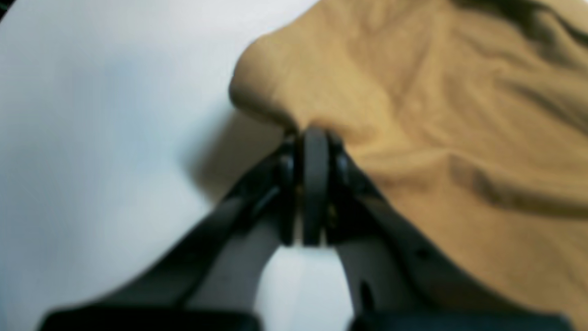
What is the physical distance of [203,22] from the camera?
0.657 ft

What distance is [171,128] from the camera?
7.26 inches

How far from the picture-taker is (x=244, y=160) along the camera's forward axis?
18.2 centimetres

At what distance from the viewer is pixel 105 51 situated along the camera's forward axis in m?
0.19

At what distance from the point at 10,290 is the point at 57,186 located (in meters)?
0.06

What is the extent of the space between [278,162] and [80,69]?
175 mm

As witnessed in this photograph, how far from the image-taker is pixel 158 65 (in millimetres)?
192

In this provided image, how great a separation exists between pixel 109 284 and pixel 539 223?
0.875 feet

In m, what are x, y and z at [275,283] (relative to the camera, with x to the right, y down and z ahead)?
(-0.012, 0.074, 0.174)

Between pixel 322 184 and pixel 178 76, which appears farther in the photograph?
pixel 178 76

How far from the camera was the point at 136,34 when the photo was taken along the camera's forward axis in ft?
0.64

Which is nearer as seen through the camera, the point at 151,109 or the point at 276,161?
the point at 276,161

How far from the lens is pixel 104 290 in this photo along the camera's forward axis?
0.17 metres

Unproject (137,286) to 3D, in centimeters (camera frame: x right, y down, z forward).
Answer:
(-3.0, 2.3, 5.4)

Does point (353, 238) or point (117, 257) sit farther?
point (117, 257)

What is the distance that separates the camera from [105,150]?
17.9cm

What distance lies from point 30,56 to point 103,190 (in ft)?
0.34

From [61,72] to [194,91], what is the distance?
8.6cm

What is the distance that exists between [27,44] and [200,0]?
0.386ft

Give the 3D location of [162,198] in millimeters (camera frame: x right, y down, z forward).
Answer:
(-82, 20, 177)

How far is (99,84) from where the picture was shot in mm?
186
